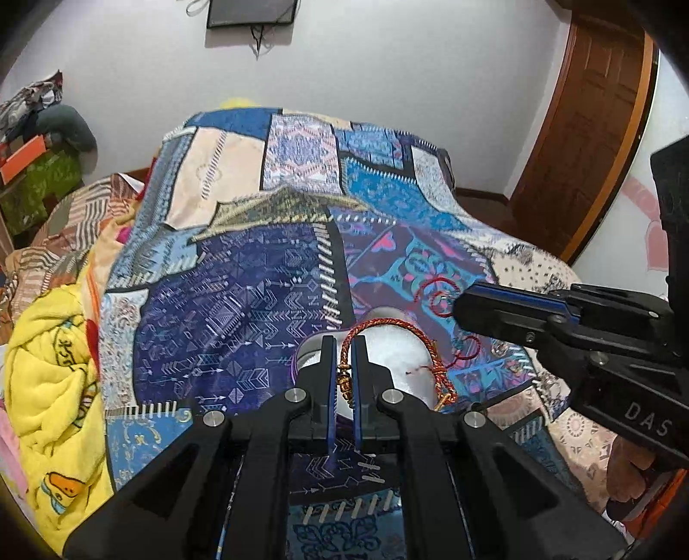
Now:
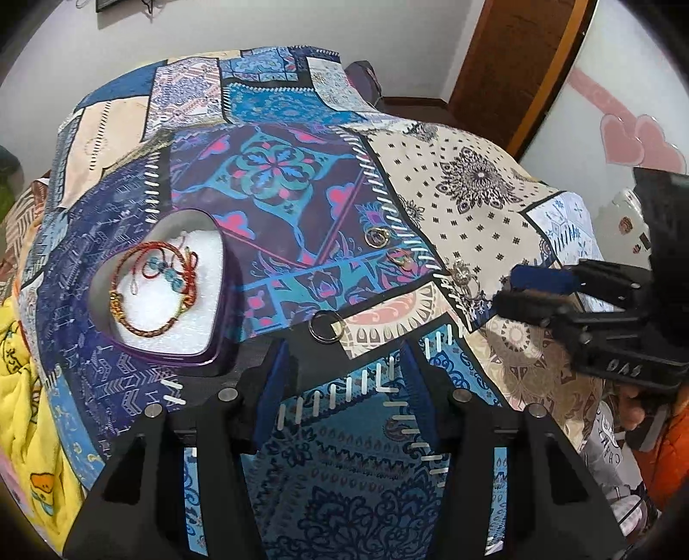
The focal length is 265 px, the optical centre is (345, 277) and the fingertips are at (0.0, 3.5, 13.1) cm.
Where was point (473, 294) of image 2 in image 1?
[553, 395]
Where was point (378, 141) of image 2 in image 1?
[498, 264]
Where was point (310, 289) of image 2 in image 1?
[465, 385]
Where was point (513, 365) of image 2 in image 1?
[572, 445]
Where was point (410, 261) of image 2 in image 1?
[519, 369]
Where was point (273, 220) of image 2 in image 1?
[436, 326]
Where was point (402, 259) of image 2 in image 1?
[514, 367]
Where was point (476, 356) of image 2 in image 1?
[553, 438]
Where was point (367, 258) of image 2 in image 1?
[495, 365]
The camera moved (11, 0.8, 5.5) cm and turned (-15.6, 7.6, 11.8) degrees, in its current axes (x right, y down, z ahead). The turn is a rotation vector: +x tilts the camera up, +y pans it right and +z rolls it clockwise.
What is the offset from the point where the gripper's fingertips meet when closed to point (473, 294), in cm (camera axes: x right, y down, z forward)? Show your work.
Match in image 1: (553, 395)
Lens distortion: too large to triangulate
Estimated depth: about 20.0 cm
Right of the camera: about 10.5 cm
Down from the camera: about 1.4 cm
Offset = (right, down, depth) - fingertips = (10.5, 1.4, 20.0) - (0.0, 3.5, 13.1) = (10.5, -2.1, 6.9) cm
Between the fingers? no
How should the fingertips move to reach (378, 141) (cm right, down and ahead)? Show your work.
Match in image 1: (498, 264)
Lens distortion: too large to triangulate
Estimated depth: about 26.0 cm
Right of the camera: about 3.6 cm
Down from the camera: about -14.8 cm
Offset = (right, down, depth) - fingertips = (3.6, -14.8, 26.0) - (0.0, 3.5, 13.1) = (3.6, -18.3, 12.9) cm
Between the fingers? no
